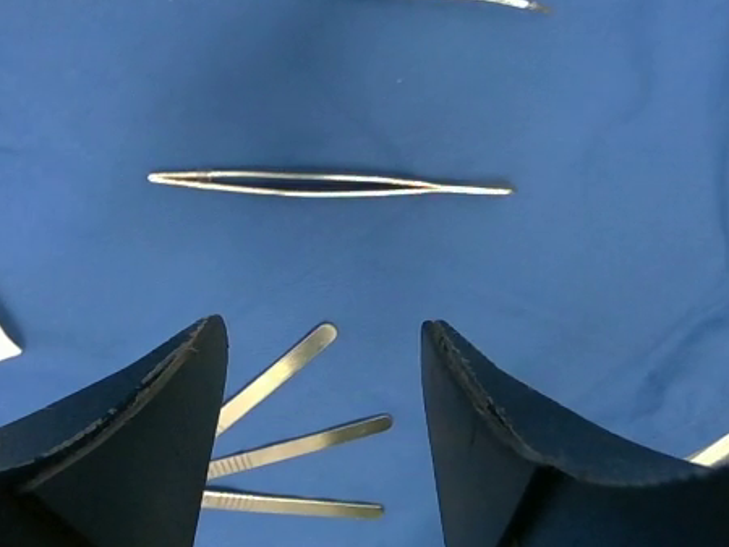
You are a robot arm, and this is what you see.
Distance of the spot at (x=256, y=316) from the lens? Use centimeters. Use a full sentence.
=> Measured from the camera, the spot at (x=256, y=316) is 25.3 cm away.
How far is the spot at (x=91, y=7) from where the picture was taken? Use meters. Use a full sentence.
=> Measured from the camera, the spot at (x=91, y=7) is 0.197 m away.
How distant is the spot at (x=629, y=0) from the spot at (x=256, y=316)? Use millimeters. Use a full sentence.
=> distance from the spot at (x=256, y=316) to the spot at (x=629, y=0) is roughly 180 mm
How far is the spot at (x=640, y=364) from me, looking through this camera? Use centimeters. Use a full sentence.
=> Relative to the camera, the spot at (x=640, y=364) sits at a depth of 29.6 cm.
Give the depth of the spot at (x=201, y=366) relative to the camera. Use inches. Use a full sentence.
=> The distance between the lens and the spot at (x=201, y=366) is 5.0 in.
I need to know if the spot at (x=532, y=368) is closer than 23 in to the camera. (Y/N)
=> Y
